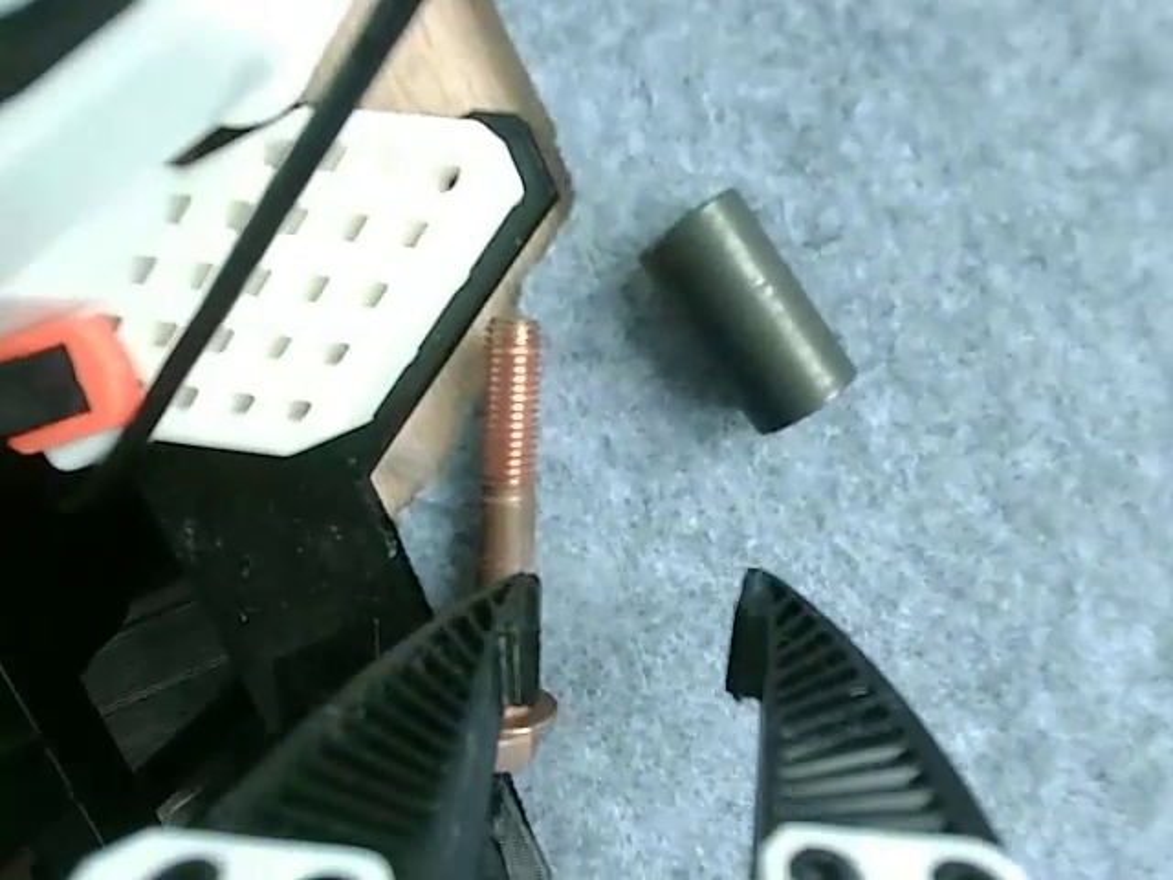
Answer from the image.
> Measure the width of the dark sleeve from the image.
Around 1.6 centimeters.
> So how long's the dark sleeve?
Around 3.4 centimeters.
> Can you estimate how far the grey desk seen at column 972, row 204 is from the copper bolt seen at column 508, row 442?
Around 8.1 centimeters.
